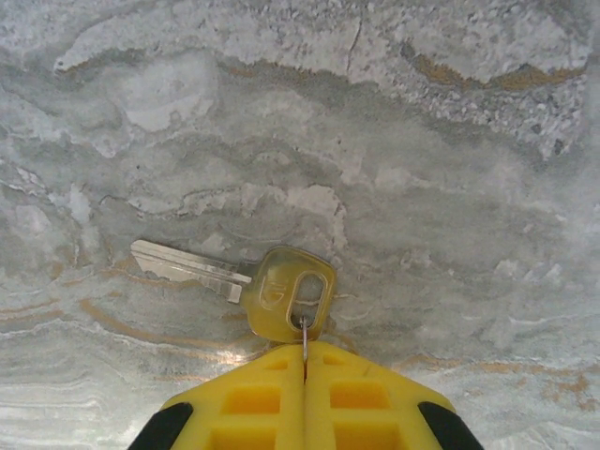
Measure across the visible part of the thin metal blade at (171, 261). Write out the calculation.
Actual size ≈ 3.0 cm
Edges: (131, 247), (242, 287)
Apparent size = sqrt((242 - 131)^2 + (287 - 247)^2) = 118 px
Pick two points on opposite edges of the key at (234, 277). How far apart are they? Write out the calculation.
Actual size ≈ 5.4 cm
Edges: (132, 243), (328, 309)
Apparent size = sqrt((328 - 132)^2 + (309 - 243)^2) = 207 px
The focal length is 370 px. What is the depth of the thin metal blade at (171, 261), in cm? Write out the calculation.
Depth = focal length * actual size / apparent size = 370 * 3.0 / 118 = 9.4 cm
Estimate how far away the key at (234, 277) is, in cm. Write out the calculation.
Depth = focal length * actual size / apparent size = 370 * 5.4 / 207 = 9.7 cm
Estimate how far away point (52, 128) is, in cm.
8.9
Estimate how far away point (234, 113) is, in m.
0.09
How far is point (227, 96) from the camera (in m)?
0.09
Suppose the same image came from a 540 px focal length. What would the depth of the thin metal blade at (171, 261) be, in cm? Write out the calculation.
Depth = focal length * actual size / apparent size = 540 * 3.0 / 118 = 13.7 cm
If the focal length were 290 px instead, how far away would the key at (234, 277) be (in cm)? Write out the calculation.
Depth = focal length * actual size / apparent size = 290 * 5.4 / 207 = 7.6 cm
